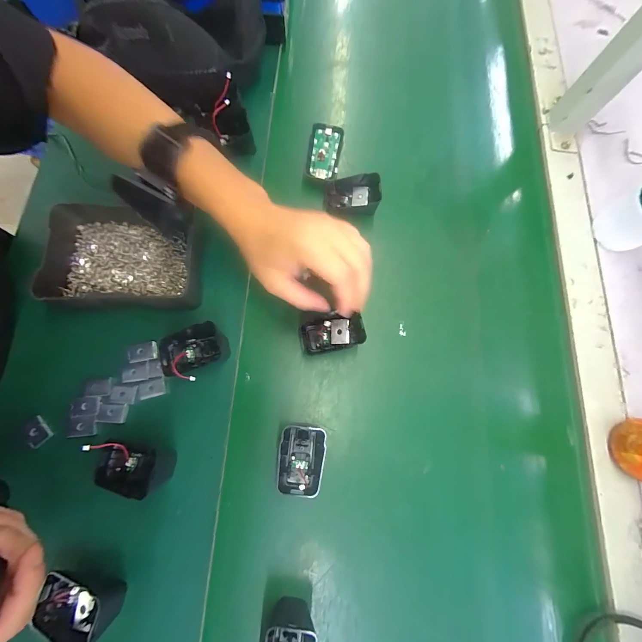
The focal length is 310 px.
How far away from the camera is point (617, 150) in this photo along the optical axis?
466 mm

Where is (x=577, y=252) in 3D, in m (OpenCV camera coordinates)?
(0.340, -0.091, 0.407)

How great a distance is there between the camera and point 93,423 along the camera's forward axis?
32.3 centimetres

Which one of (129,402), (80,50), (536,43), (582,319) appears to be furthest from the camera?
(536,43)

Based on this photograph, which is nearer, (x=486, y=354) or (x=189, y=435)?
(x=189, y=435)

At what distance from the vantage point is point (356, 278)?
26.5 cm

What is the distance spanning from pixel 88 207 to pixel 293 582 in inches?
17.94

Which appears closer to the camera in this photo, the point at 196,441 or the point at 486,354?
the point at 196,441

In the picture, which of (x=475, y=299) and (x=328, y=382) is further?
(x=475, y=299)

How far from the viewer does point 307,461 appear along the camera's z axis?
0.322 meters

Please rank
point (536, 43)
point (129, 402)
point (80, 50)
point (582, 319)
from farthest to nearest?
point (536, 43), point (582, 319), point (129, 402), point (80, 50)

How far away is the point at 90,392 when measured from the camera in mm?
330

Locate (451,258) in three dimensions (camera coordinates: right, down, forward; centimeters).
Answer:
(17.1, -8.3, 40.3)

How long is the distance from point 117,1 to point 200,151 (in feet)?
0.976

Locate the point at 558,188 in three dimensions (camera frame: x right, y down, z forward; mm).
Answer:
(337, -187, 434)

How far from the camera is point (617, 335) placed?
1.266 ft

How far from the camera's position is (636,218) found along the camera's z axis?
0.405 meters

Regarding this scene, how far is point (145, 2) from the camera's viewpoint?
380mm

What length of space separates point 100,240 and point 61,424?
0.207 metres

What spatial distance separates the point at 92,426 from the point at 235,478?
0.169 meters

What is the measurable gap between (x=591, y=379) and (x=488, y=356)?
118mm

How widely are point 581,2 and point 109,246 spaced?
34.63 inches

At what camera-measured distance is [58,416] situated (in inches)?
13.00
